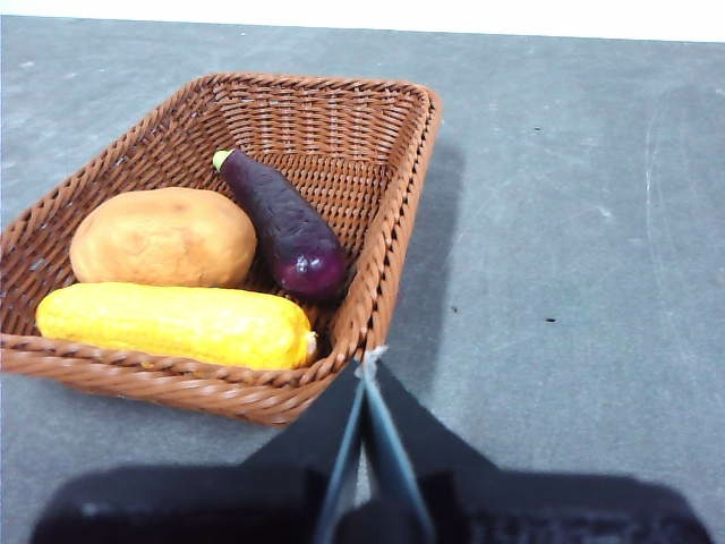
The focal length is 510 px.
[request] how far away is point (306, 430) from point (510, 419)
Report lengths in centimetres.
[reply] 17.3 cm
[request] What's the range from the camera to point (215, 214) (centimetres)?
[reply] 25.0 cm
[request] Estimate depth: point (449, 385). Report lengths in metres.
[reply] 0.254 m
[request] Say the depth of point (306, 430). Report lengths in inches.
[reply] 3.5 in
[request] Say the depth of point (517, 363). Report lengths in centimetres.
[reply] 26.4 cm
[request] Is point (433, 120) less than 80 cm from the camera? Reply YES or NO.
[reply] YES
